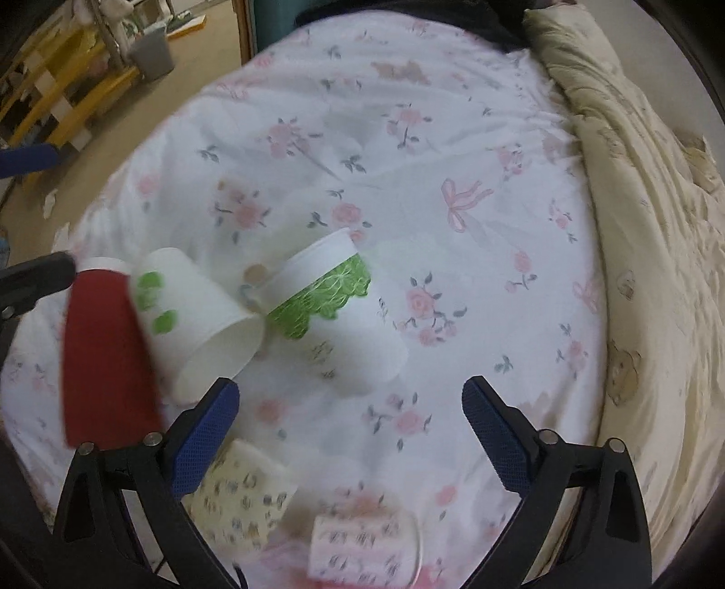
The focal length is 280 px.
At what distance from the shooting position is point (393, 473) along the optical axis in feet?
0.59

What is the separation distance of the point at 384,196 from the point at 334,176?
4.2 centimetres

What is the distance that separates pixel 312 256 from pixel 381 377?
2.83 inches

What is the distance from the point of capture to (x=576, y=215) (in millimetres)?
232

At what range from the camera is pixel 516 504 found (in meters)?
0.17

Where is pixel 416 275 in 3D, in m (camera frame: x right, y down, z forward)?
(0.049, -0.019, 0.203)

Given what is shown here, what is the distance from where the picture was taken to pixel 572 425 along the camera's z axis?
7.44 inches

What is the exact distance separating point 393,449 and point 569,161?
1.297 ft

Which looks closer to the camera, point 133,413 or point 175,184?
point 133,413

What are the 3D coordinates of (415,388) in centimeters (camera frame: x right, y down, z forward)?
(4.7, 6.3, 19.3)

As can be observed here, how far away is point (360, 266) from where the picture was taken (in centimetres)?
14.7

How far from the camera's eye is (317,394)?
0.605 ft

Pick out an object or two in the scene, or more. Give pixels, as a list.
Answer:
- small patterned cup (363, 548)
- green band cup (331, 314)
- beige quilt (657, 227)

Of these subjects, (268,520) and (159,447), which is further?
(268,520)

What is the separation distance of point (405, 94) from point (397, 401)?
0.28m

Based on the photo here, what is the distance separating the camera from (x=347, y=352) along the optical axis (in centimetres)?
13.9

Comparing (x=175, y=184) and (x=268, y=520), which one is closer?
(x=268, y=520)

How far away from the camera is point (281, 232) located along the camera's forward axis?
0.626 feet
